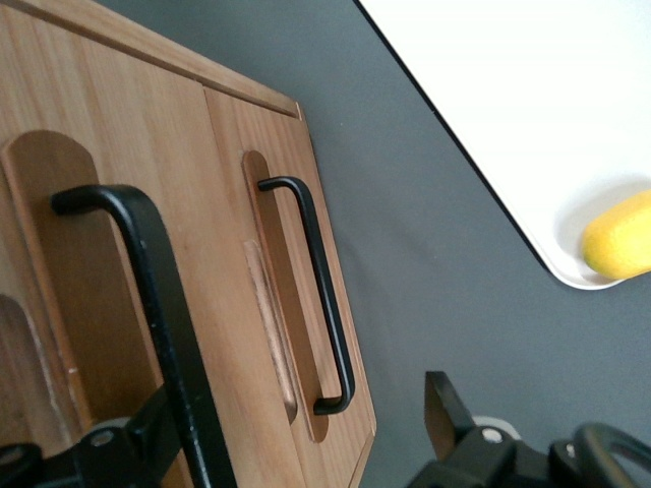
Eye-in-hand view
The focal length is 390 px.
> Quick sanity check: is the small bright yellow fruit at (x=615, y=246) closer than 12 centimetres to the end effector tips? Return a boolean.
false
> how far in front of the tool tip is the handle at (x=323, y=406), along the approach
Give it in cm. Leave out the unit.
11.3
> in the cam frame, jaws up or down toward the handle at (x=323, y=406)
down
> The gripper needs to line up with the handle at (x=323, y=406); what side-to-side move does that take in cm? Leave out the unit. Use signs: + is left.
-0.5
